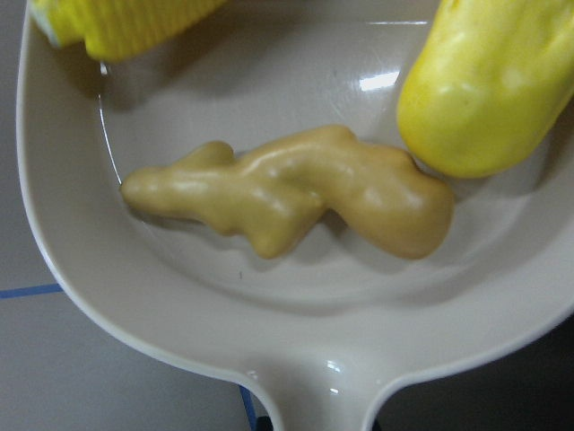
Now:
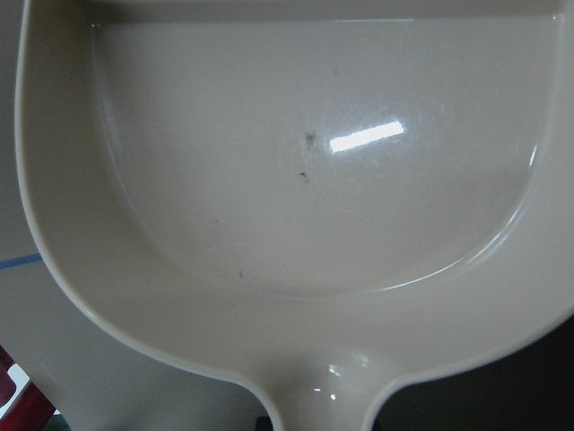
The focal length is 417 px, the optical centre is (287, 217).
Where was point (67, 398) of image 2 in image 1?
out of view
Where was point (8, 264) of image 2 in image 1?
out of view
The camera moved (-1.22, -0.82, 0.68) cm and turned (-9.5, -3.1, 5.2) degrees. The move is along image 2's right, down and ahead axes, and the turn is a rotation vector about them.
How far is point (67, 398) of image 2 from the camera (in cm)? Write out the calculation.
In image 1: out of view, so can't triangulate
Depth by eye ≈ 60.0 cm
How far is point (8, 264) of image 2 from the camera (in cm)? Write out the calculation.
In image 1: out of view, so can't triangulate
Depth by eye ≈ 48.6 cm
